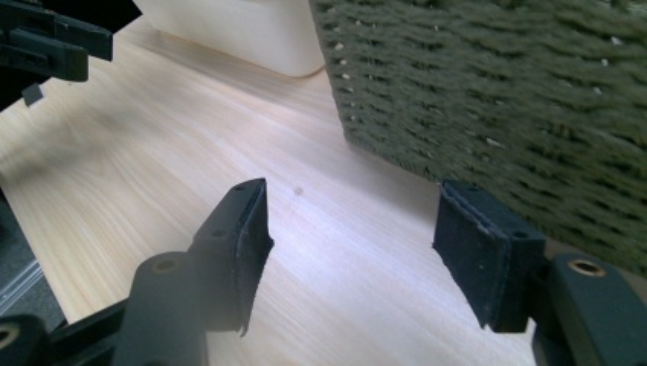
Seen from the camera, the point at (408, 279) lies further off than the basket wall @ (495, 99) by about 4.0 centimeters.
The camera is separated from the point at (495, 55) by 11.4 centimeters.
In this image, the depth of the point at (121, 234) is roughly 23.1 centimeters.
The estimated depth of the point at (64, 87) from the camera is 38.8 centimeters.
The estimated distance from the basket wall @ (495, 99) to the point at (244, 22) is 20.3 centimeters.
